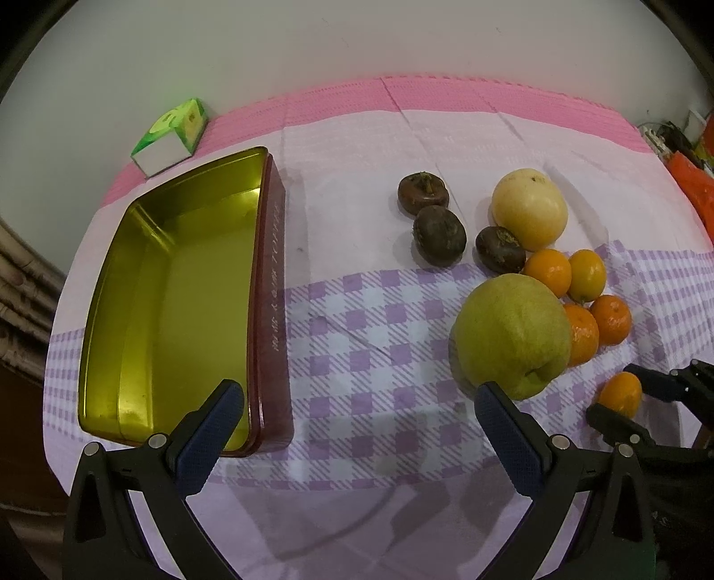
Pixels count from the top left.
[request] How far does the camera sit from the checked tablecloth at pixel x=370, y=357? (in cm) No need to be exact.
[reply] 16 centimeters
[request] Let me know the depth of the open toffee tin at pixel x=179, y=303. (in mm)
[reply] 193 millimeters
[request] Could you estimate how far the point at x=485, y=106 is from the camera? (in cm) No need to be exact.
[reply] 29 centimeters
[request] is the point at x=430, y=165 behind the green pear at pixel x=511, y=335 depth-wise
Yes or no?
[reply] yes
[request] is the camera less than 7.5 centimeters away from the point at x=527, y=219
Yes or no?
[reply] no
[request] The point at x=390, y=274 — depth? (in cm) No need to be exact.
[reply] 18 centimeters
